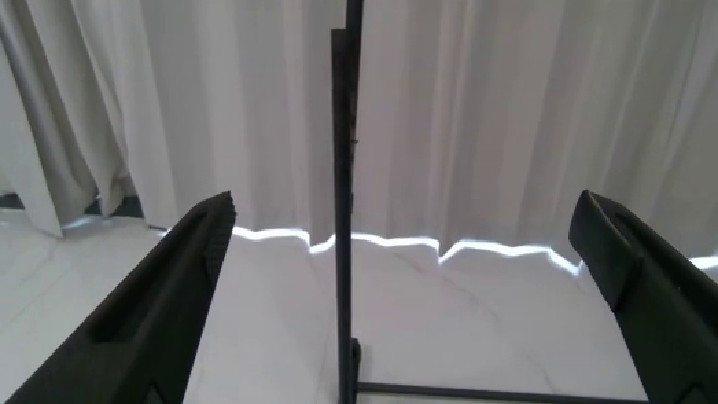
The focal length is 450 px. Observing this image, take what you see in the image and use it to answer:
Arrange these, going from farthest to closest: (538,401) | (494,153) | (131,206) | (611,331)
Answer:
(131,206) > (494,153) > (611,331) > (538,401)

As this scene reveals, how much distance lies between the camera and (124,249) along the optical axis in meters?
1.404

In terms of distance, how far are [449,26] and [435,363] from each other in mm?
844

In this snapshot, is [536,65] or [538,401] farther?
[536,65]

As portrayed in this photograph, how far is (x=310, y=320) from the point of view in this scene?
3.777 feet

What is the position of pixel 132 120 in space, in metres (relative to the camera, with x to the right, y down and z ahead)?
(-0.659, -0.238, 1.315)

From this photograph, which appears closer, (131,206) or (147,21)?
(147,21)

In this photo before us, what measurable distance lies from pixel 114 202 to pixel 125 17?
2.143 feet

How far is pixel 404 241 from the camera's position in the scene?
1.467m

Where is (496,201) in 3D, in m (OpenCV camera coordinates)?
(0.432, 0.000, 1.385)

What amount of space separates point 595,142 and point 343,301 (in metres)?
0.944

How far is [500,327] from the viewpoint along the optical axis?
3.751 ft

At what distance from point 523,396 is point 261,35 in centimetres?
109.8

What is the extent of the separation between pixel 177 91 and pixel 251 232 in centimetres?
49.4

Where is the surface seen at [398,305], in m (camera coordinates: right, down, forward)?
(0.111, 0.286, 1.212)

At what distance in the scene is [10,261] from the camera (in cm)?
133.2

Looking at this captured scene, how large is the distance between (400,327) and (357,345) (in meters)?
0.145

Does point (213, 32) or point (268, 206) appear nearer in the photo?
point (213, 32)

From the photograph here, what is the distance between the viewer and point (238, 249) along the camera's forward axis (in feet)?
4.615

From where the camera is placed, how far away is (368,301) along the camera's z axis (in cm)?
122.1

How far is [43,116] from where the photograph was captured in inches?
52.51

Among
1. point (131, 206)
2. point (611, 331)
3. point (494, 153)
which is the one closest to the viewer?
point (611, 331)

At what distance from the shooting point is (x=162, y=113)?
1307 mm
